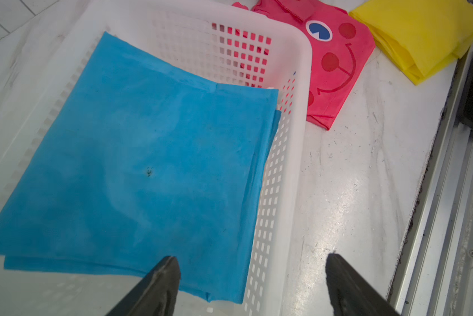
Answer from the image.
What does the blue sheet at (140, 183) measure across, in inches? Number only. 8.8
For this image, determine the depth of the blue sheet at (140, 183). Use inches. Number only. 8.0
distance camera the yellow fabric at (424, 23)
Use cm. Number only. 36.4
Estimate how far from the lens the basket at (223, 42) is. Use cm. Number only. 25.3
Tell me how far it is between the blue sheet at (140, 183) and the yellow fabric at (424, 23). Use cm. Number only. 55.5
